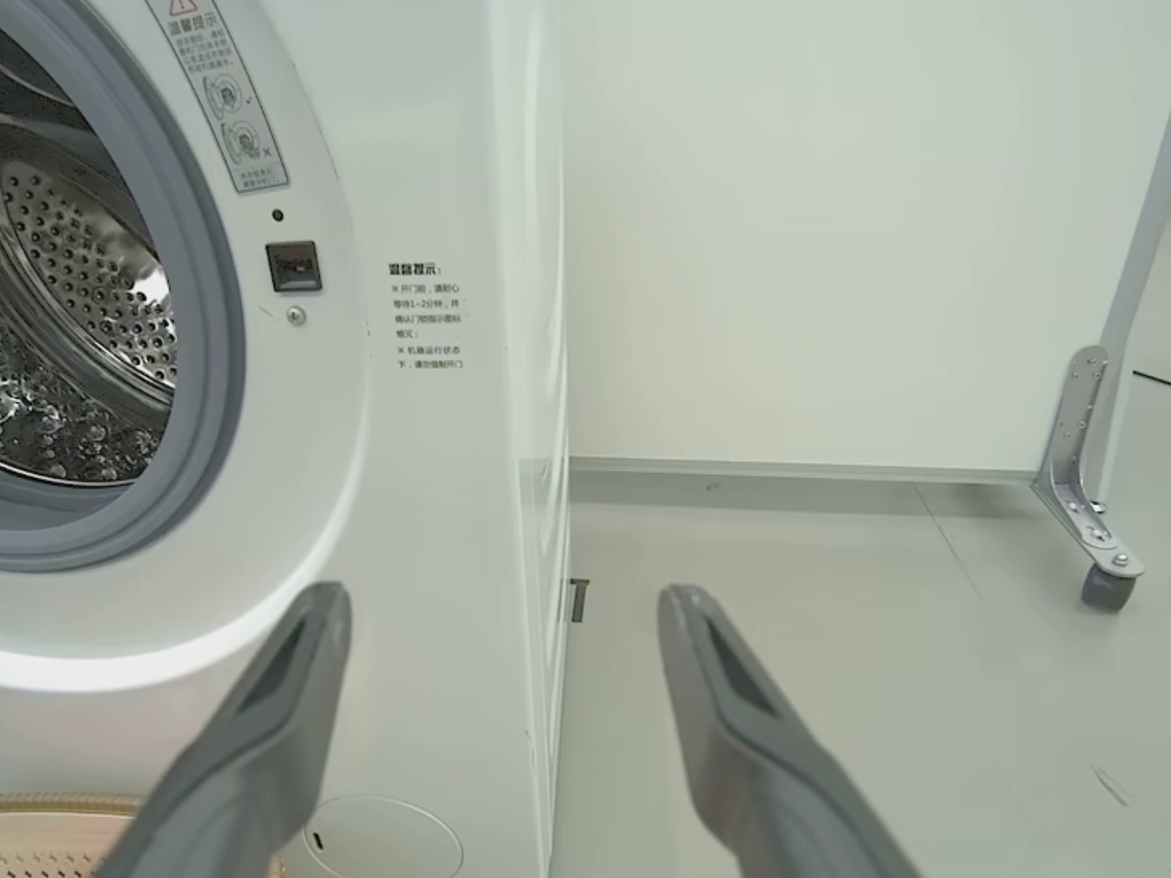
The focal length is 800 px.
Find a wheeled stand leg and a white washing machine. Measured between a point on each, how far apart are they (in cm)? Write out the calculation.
Wheeled stand leg: at (1112, 578), depth ≈ 77.5 cm
White washing machine: at (32, 251), depth ≈ 70.6 cm
Difference in the image plane ≈ 107.3 cm
Depth difference = 77.5 - 70.6 = 6.9 cm
Straight-line distance = sqrt(difference in the image plane^2 + depth difference^2) = sqrt(107.3^2 + 6.9^2) = 107.5 cm
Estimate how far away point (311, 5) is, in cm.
26.2
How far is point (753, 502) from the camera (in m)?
1.027
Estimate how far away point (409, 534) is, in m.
0.376
